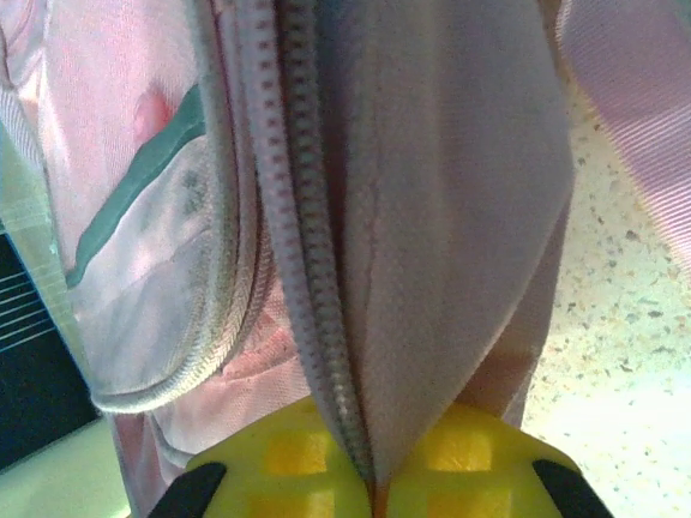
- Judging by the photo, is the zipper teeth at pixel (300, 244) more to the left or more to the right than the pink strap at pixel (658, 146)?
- Left
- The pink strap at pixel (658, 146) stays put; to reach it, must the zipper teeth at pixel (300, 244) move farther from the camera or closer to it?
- Farther
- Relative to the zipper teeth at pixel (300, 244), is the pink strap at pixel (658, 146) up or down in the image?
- Up
